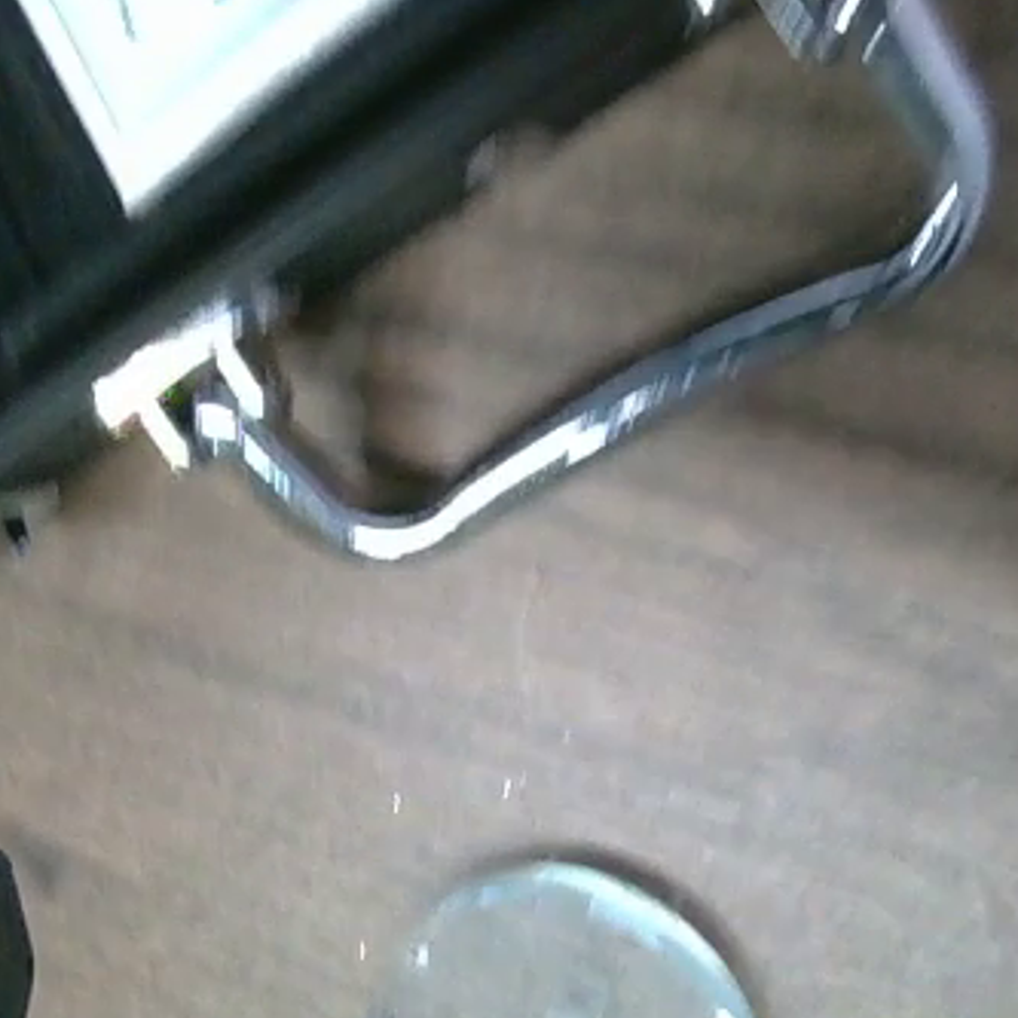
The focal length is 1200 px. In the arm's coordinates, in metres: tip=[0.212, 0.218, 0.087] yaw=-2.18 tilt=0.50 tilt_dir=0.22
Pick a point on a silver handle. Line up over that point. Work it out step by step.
Silver handle: pixel (594, 402)
Going straight down, the gripper lands at: (741, 697)
Error right in the picture ≈ -0.018 m
Error up in the picture ≈ 0.040 m
Picture right, in the arm's axes = (cos(yaw), sin(yaw)) = (cos(-2.18), sin(-2.18)) = (-0.572, -0.820)
Picture up, in the arm's axes = (-sin(yaw), cos(yaw)) = (0.820, -0.572)
Move = error right × picture right + error up × picture up = -0.018 × (-0.572, -0.820) + 0.040 × (0.820, -0.572) = (0.043, -0.008) m
Goal = tip + move = (0.212, 0.218) + (0.043, -0.008) = (0.255, 0.210) m
Length of the move = √(0.043² + (-0.008)²) = 0.044 m
Lined up before the move (within 0.02 m)? 0.044 ≥ 0.02, so no
